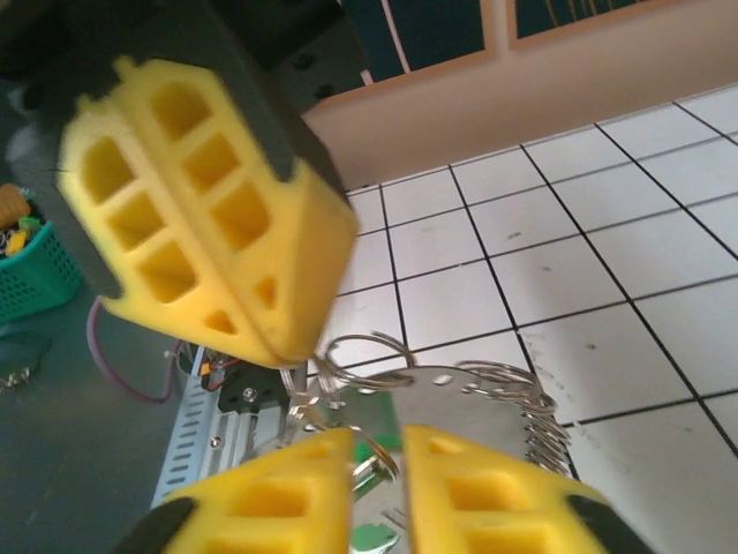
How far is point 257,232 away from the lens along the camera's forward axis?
0.313 ft

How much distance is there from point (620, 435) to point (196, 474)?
1.113 ft

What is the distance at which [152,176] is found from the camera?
3.45 inches

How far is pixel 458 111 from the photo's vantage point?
25.89 inches

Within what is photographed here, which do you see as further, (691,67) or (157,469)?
(691,67)

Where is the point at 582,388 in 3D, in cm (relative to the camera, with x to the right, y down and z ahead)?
(16.6, 8.2, 35.0)

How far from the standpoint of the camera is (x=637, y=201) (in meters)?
0.480

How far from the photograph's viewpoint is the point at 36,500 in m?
0.418

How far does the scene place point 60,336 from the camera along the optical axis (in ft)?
1.954

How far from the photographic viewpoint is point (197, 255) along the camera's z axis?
8.9 cm

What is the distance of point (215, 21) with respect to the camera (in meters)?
0.083

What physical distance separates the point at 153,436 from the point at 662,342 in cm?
45.7

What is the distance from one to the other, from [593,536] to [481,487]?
19mm

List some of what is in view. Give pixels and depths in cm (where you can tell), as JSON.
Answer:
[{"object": "flat metal tag", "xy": [484, 398]}, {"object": "teal basket", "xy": [29, 283], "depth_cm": 59.6}]

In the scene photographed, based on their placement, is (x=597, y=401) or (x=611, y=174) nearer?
(x=597, y=401)

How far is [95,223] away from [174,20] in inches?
1.65

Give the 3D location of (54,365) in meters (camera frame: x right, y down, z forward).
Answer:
(-0.386, 0.103, 0.555)

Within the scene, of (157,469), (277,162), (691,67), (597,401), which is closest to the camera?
(277,162)
